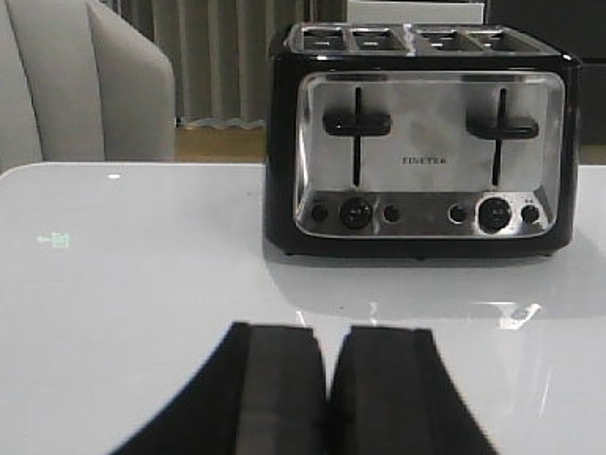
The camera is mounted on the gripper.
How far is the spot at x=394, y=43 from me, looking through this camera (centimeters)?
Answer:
It's roughly 68.9 centimeters from the lens.
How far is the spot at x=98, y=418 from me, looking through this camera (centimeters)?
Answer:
It's roughly 45.0 centimeters from the lens.
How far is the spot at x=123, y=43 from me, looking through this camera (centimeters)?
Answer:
It's roughly 158.6 centimeters from the lens.
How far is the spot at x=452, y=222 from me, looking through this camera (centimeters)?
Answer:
It's roughly 62.8 centimeters from the lens.
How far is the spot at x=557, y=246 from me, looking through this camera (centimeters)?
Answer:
It's roughly 64.1 centimeters from the lens.
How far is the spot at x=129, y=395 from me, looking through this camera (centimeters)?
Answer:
It's roughly 47.2 centimeters from the lens.
